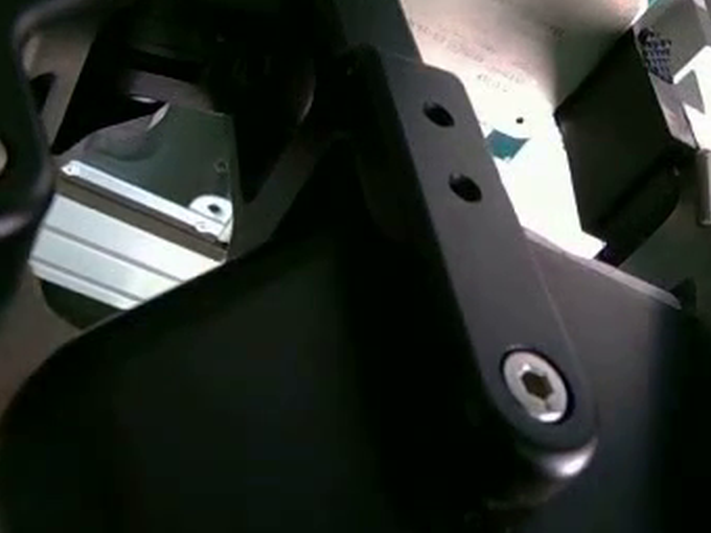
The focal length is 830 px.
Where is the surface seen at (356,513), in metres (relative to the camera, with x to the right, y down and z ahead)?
(0.000, 0.018, 0.065)

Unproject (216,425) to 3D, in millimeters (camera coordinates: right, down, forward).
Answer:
(-10, 12, 66)

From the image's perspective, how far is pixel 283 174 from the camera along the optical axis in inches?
4.13

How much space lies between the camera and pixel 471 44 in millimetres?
147

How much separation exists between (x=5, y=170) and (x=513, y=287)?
0.043 m

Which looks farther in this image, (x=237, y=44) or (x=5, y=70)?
(x=237, y=44)

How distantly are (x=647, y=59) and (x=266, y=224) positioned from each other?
0.076m

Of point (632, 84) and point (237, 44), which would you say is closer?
point (237, 44)

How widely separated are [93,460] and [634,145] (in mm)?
103

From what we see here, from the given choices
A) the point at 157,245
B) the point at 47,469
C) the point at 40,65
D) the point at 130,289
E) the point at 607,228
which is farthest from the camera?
the point at 130,289

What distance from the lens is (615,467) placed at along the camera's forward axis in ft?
0.254

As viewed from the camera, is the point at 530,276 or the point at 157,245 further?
the point at 157,245

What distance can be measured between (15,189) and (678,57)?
37.9 centimetres

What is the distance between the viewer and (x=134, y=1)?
98mm

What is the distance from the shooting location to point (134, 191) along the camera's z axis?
30.5 cm

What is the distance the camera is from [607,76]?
0.145 metres

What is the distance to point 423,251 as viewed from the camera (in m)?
0.075

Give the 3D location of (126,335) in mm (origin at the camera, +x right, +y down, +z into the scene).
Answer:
(-18, 5, 68)

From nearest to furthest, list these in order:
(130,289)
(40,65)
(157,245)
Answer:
(40,65) → (157,245) → (130,289)

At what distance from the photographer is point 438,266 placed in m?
0.073

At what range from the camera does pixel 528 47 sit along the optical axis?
146mm

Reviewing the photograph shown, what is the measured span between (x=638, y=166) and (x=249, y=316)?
0.083 m
